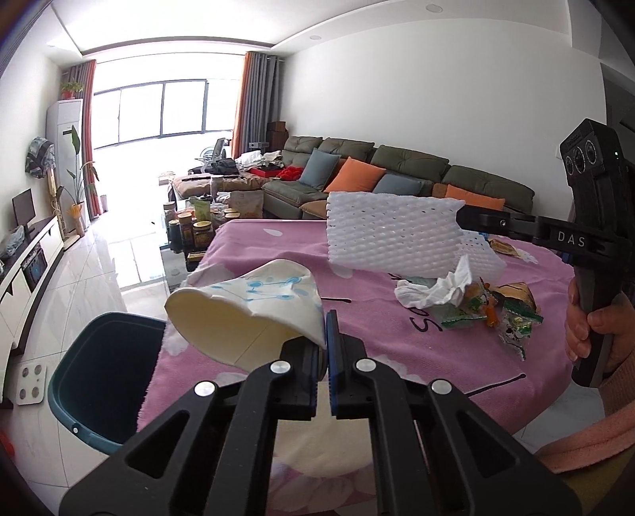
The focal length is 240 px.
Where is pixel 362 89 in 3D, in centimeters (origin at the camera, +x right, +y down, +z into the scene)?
(42.3, -171.3, 208.7)

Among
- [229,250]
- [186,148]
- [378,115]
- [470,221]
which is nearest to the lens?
[470,221]

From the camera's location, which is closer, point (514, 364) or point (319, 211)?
point (514, 364)

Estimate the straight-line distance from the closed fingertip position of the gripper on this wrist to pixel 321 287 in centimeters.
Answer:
15.4

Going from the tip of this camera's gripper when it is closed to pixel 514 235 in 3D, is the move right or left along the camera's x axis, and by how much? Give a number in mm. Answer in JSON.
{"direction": "right", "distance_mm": 129}

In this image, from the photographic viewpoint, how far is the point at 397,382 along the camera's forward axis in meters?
0.065

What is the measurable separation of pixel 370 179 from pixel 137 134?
168.62 inches

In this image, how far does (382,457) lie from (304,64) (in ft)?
12.338

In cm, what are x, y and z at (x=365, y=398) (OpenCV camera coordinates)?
(1.4, 4.4, 6.4)

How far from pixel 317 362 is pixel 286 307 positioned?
0.087ft

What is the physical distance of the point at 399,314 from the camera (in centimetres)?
25.2

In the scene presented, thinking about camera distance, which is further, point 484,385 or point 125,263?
point 125,263

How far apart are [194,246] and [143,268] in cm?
95.1

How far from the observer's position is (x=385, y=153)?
189.5cm

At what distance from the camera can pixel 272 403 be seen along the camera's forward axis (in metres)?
0.062

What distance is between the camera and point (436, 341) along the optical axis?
8.63 inches

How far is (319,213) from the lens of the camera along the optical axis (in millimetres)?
1649

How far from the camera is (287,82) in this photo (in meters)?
2.999

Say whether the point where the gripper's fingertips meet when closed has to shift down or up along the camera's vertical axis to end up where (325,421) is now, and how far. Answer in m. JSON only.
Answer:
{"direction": "down", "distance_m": 0.080}

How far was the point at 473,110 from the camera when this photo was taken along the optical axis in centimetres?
132.3

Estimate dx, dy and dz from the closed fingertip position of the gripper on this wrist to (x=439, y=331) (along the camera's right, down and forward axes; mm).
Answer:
(126, 47, 99)

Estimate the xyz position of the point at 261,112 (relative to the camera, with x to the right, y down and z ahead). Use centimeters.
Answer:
(-89.3, -214.1, 313.0)

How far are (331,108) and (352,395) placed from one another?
2.989 m

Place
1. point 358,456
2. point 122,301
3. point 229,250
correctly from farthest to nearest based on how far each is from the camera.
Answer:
1. point 122,301
2. point 229,250
3. point 358,456

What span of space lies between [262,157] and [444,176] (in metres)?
2.117

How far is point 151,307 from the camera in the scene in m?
1.176
